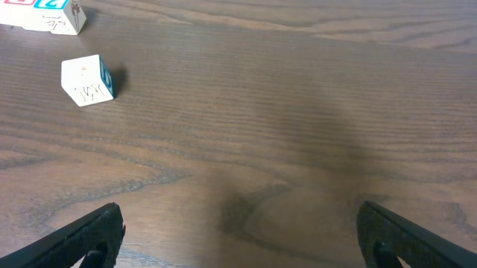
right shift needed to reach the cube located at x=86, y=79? no
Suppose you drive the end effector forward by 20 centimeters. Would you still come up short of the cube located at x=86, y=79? no
